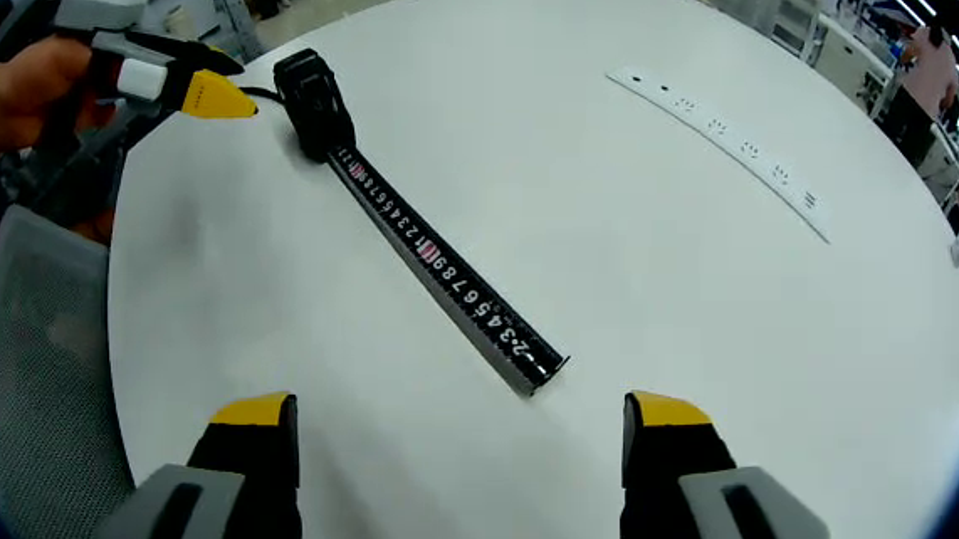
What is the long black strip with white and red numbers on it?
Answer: It is the extended blade of a tape measure.
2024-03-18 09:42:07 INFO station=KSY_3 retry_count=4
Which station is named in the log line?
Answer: KSY_3
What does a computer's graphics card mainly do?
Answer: It processes and produces the images shown on the screen.
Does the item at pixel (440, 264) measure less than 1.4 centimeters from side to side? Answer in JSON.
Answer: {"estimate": false}
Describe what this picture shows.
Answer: A black tape measure lies partly pulled out on a round white table beside a long white strip, with yellow-tipped gripper fingers at the bottom and another yellow-tipped gripper at the upper left.
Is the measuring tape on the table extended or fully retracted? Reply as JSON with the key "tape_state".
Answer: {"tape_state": "extended"}
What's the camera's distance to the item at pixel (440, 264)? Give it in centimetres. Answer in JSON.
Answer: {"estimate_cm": 20.3}
